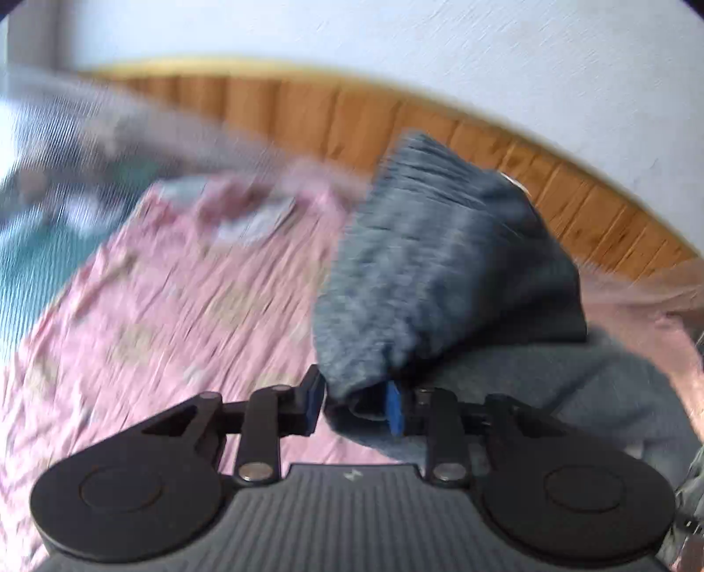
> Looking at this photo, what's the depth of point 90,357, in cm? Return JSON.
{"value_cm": 20.5}
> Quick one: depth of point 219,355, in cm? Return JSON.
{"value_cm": 26.7}
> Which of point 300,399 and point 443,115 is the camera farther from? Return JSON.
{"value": "point 443,115"}
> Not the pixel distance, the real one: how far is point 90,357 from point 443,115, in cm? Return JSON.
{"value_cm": 54.2}
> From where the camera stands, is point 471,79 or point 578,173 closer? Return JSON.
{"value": "point 471,79"}
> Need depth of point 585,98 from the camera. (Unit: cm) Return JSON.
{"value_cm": 36.9}
